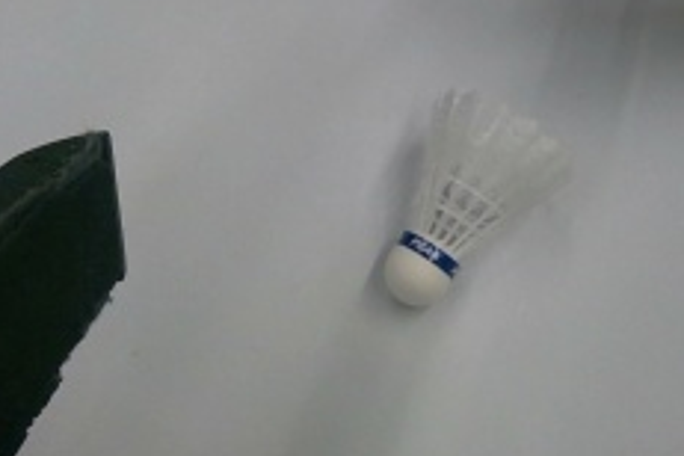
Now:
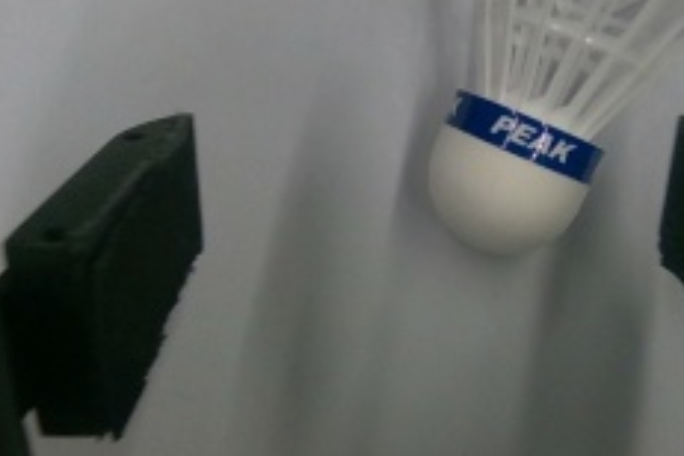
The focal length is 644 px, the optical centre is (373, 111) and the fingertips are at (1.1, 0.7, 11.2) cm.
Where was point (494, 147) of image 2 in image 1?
[414, 253]
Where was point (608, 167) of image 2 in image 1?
[462, 282]
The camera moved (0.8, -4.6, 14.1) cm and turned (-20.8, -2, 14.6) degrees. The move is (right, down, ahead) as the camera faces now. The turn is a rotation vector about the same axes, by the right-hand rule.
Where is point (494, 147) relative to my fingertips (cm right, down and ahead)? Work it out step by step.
Same point in image 1: (414, 253)
Lens distortion: small
With the camera's turn undone = (414, 253) rotated by (20.8, 2, -14.6) degrees = (441, 1)
Shift in y = 1 - 147 = -146 px
Pixels from centre = 1 - 111 = -110 px
Depth = (focal length · move down - pixels from centre · move ahead) / shift = (644 · (-4.6) - (-110) · 14.1) / (-146) = (-2962.4 - (-1551)) / (-146) = -1411.4 / (-146) = 9.7 cm
Right of the camera = (x - centre x) · depth / focal length = (494 - 373) · 9.7 / 644 = 1.8 cm
Down from the camera = (y - centre y) · depth / focal length = (147 - 111) · 9.7 / 644 = 0.5 cm
From the fingertips = (right, down, depth) - fingertips = (1.8, 0.5, 9.7) - (1.1, 0.7, 11.2) = (0.7, -0.2, -1.5) cm
Between the fingers? yes
